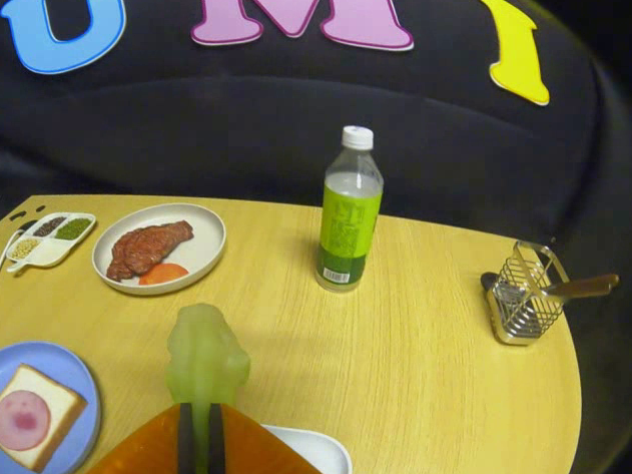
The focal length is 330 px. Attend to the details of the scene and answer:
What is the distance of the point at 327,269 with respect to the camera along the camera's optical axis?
0.392m

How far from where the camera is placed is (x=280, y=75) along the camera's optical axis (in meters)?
0.498

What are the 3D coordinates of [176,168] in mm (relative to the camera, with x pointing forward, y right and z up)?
(610, -269, 166)

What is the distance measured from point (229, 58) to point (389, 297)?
0.489 meters

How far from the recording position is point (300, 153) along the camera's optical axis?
59.0 cm

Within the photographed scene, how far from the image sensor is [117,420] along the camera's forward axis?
8.82 inches

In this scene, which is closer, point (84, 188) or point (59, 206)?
point (59, 206)

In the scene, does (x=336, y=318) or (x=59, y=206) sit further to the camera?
(x=59, y=206)

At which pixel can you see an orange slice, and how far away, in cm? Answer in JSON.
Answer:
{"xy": [163, 275], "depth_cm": 39.6}

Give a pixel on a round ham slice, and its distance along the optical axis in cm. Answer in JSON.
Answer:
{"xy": [22, 419], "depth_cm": 16.7}

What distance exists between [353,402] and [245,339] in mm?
141

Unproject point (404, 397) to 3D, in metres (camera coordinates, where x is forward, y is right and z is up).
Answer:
(0.290, 0.103, -0.175)

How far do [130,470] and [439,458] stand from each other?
0.294m

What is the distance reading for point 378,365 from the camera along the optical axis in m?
0.322

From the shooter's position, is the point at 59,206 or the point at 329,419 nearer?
the point at 329,419

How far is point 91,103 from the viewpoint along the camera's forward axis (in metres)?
0.507

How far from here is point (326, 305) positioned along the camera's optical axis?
39.1 centimetres

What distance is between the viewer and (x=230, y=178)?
0.623 meters

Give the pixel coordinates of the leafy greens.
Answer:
(206,364)

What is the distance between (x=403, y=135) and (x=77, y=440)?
2.240ft
